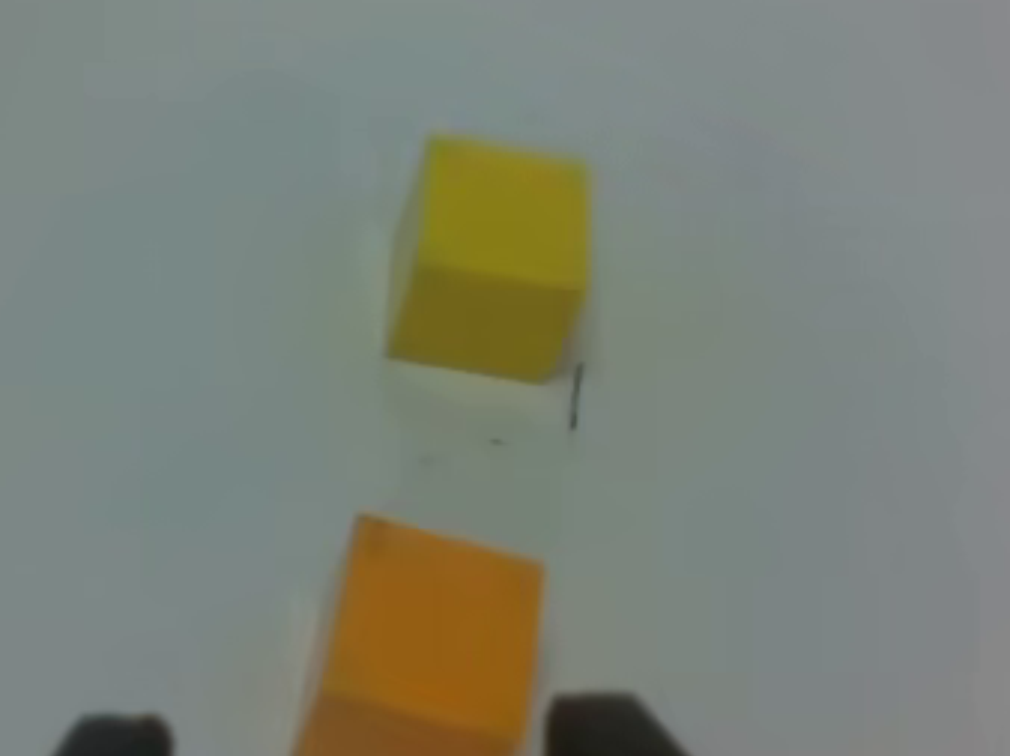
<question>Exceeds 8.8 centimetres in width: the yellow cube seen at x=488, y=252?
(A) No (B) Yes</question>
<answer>(A)</answer>
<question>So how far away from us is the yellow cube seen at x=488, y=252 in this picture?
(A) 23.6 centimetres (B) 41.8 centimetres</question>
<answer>(B)</answer>
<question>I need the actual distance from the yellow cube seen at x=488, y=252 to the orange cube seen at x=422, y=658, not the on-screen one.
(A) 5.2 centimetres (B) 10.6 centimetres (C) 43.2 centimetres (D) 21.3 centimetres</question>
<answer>(B)</answer>
